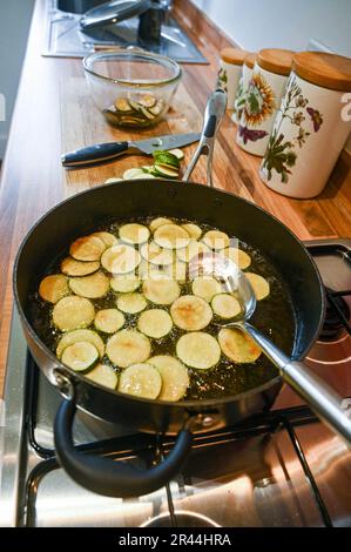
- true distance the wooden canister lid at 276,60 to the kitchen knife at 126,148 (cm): 28.1
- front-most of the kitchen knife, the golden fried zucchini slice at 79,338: golden fried zucchini slice
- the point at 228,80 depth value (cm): 104.9
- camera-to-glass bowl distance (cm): 97.0
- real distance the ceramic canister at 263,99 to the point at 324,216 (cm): 21.9
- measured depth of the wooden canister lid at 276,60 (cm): 86.6
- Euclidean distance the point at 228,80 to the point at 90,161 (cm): 33.9
